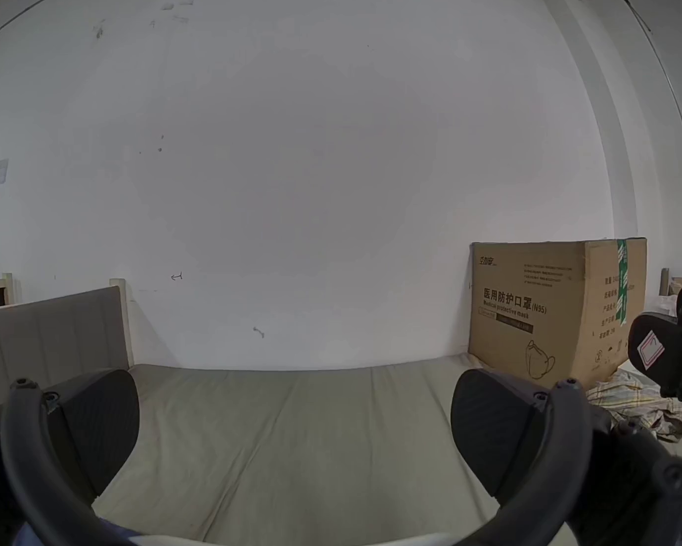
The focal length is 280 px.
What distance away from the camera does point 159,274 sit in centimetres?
98.2

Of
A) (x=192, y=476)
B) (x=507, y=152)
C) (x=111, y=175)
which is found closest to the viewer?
(x=192, y=476)

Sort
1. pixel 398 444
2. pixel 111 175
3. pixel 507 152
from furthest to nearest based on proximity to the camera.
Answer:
1. pixel 507 152
2. pixel 111 175
3. pixel 398 444

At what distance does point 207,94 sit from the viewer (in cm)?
94.2

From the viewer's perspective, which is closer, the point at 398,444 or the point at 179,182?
the point at 398,444

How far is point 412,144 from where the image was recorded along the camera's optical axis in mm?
1112

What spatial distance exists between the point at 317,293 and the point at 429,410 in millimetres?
596

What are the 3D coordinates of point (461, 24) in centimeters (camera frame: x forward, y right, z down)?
(108.4, 76.4, -134.4)

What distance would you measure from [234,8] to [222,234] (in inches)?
46.91

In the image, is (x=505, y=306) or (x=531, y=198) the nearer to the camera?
(x=505, y=306)

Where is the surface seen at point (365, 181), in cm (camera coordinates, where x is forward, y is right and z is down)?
(109.5, 10.4, -36.4)

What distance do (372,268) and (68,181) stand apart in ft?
4.840

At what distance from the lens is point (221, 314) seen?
104.2 cm

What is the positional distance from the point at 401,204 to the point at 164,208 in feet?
3.209

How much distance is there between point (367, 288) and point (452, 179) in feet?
2.007

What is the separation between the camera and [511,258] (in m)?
0.944

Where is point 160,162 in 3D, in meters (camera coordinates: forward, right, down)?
(0.936, -0.740, -0.452)

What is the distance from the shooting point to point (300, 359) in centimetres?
111.0

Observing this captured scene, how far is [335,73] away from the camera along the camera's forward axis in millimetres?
1029

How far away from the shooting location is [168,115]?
918mm

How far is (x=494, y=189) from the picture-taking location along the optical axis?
119.3 centimetres

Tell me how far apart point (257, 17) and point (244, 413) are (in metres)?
1.686

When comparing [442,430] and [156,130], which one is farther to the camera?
[156,130]
